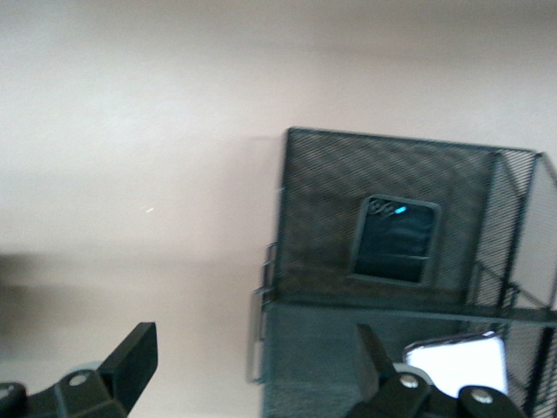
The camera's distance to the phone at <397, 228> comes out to 32.3 cm.
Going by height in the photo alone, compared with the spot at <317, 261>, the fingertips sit lower.
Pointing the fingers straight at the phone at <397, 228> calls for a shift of 12.4 cm right and 2.3 cm up.
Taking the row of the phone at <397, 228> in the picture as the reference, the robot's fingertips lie below it.
